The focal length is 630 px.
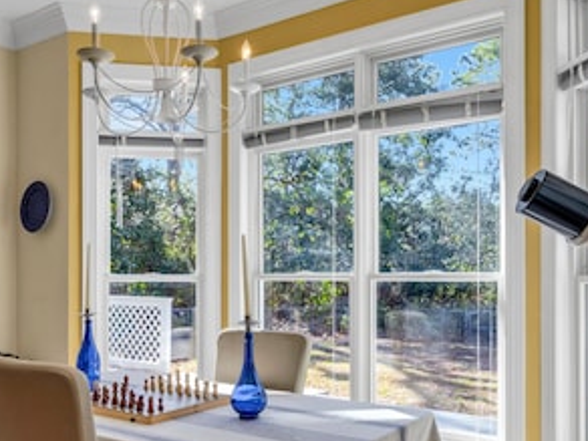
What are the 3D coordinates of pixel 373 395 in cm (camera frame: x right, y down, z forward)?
(40, 88, 312)

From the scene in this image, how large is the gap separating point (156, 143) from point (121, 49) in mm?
576

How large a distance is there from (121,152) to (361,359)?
1.84 meters

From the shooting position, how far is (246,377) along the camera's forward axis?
6.17 ft

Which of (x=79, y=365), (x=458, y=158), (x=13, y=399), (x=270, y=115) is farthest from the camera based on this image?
(x=270, y=115)

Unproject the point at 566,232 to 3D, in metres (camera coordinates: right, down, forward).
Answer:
(0.58, 0.03, 1.35)

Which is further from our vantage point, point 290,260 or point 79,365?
point 290,260

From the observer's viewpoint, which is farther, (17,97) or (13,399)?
(17,97)

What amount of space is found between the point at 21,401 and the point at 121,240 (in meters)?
2.28

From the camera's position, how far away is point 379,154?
3211 millimetres

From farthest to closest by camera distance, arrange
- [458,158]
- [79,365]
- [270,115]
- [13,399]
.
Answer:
1. [270,115]
2. [458,158]
3. [79,365]
4. [13,399]

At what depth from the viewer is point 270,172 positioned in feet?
11.8

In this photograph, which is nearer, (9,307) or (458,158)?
(458,158)

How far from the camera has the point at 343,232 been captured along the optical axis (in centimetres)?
329

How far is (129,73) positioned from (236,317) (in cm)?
153

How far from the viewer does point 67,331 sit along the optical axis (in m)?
3.56

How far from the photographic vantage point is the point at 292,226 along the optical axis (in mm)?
3490

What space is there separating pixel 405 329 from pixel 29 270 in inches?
90.1

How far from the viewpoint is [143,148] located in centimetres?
374

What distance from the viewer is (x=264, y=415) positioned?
6.24 feet

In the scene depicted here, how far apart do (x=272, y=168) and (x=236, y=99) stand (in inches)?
17.6

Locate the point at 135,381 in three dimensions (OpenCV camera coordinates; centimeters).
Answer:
(-61, 63, 240)

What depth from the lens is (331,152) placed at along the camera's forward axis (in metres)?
3.38
